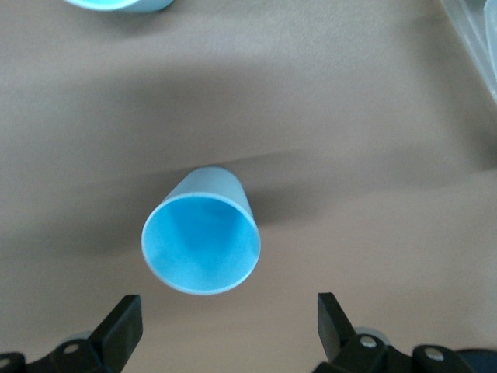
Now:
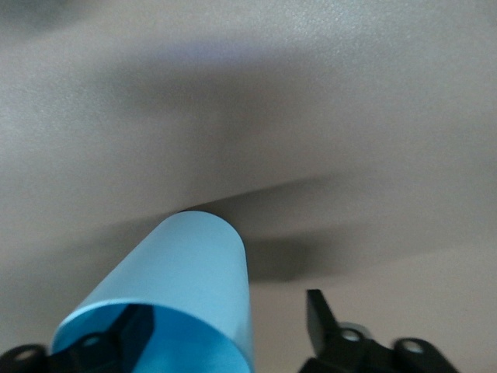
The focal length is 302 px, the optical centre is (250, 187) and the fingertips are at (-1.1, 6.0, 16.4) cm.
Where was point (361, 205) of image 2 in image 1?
[320, 168]
